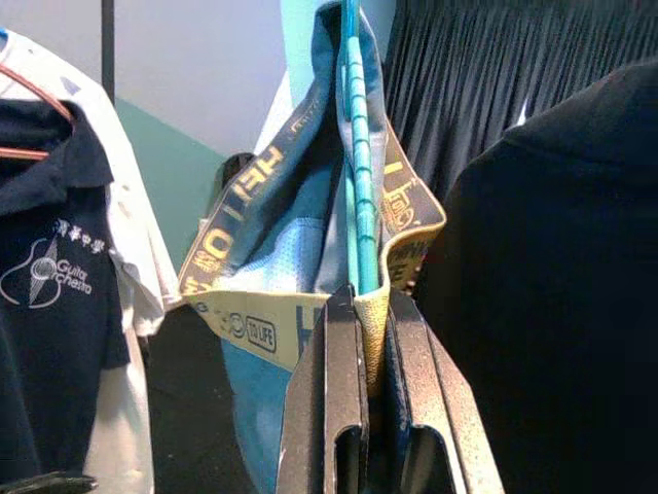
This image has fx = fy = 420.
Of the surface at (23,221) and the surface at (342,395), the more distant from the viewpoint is the surface at (23,221).
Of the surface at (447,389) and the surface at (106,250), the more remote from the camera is the surface at (106,250).
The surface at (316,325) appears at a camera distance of 3.3 inches.
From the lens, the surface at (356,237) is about 3.9 inches away.
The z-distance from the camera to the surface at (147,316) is 25.2 inches.
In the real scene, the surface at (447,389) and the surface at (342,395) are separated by 0.7 inches, point to point.
